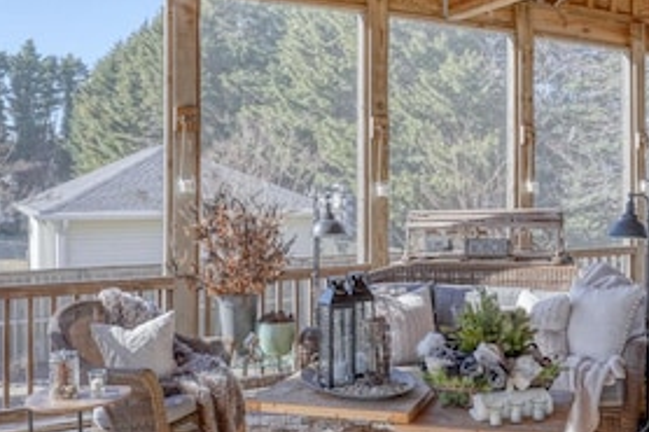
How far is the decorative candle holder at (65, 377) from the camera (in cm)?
322.3
